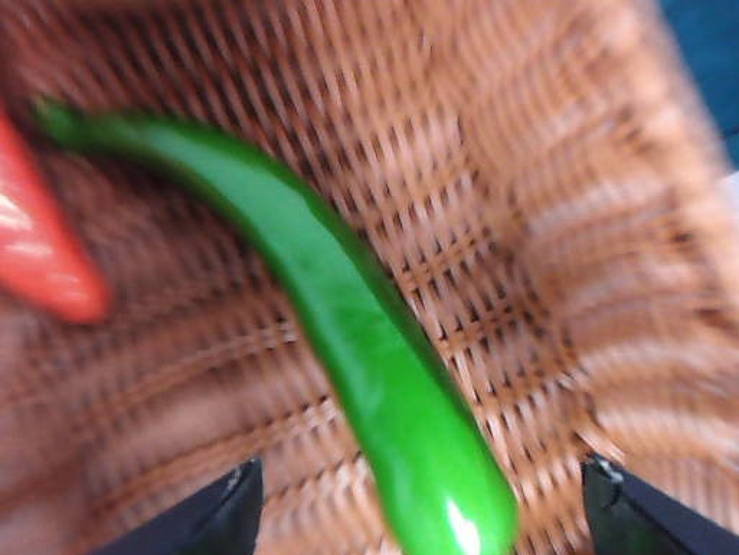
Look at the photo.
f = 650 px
I need to line up with the red vegetable at [12, 216]. How far sideways, in cm?
From here, 10.0 cm left.
How much more must the gripper move forward for its fingers to be level with the red vegetable at [12, 216], in cm?
Looks like 4.5 cm.
In image space from the wrist cam, does the gripper go up or down toward the red vegetable at [12, 216]?
Go up.
